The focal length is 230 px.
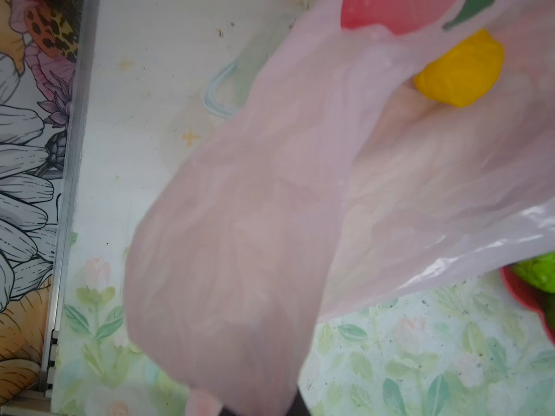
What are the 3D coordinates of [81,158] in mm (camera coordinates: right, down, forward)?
(-273, -64, 309)

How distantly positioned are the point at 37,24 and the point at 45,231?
0.27 m

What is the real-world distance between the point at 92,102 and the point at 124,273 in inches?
8.93

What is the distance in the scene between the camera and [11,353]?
12.15 inches

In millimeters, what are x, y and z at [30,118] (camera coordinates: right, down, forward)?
(-337, -114, 297)

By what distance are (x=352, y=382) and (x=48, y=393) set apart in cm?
42.2

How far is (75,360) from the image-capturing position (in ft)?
1.01

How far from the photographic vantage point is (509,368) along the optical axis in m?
0.31

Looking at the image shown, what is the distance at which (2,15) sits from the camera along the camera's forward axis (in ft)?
0.82

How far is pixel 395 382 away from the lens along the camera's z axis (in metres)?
0.31

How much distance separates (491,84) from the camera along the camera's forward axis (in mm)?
252

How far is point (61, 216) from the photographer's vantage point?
353mm

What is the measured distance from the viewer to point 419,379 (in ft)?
1.01

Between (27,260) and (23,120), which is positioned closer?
(23,120)

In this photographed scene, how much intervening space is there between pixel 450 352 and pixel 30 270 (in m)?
0.58
